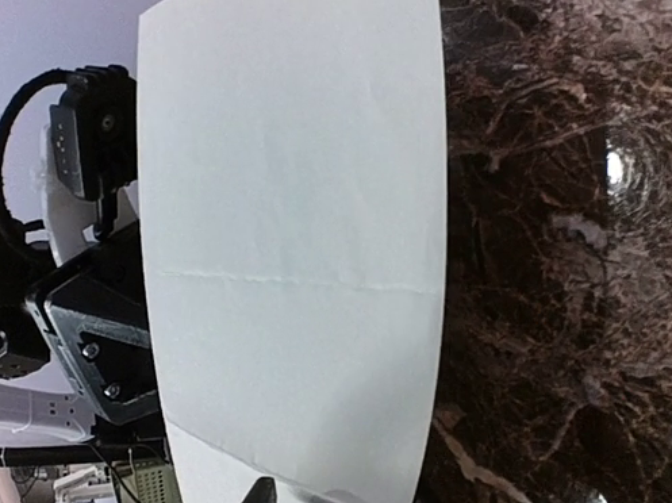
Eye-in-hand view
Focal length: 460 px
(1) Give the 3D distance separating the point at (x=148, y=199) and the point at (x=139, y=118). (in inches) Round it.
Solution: Best guess: 1 inch.
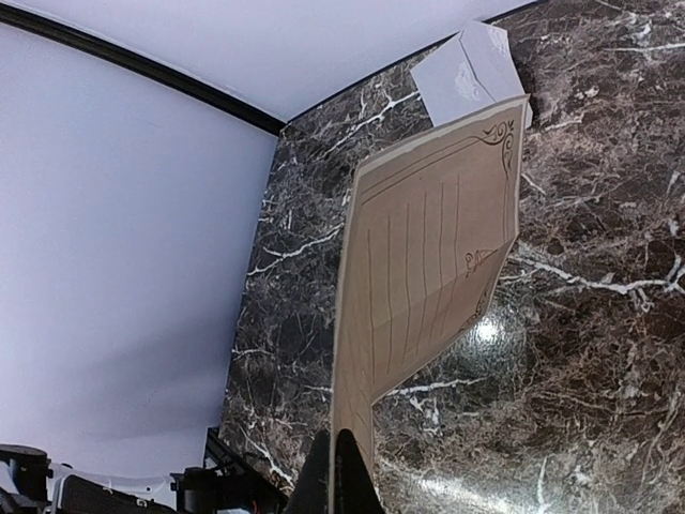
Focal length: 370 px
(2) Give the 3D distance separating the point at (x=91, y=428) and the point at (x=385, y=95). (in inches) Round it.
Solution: Best guess: 32 inches.
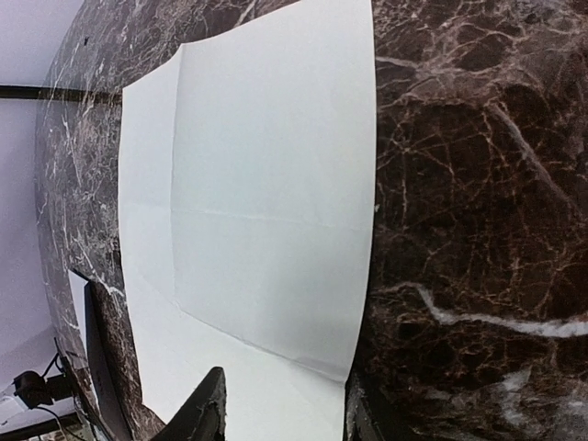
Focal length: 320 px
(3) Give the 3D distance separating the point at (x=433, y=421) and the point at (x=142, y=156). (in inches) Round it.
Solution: Best guess: 8 inches.
